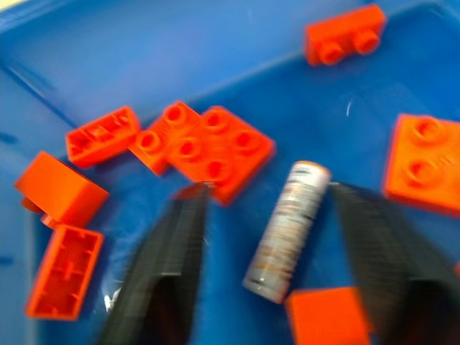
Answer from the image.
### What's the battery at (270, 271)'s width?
1.5 cm

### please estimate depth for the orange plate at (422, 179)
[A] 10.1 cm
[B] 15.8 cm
A

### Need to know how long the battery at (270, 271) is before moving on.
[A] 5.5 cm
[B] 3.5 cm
A

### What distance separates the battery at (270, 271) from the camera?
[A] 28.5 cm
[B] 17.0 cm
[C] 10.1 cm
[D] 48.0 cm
C

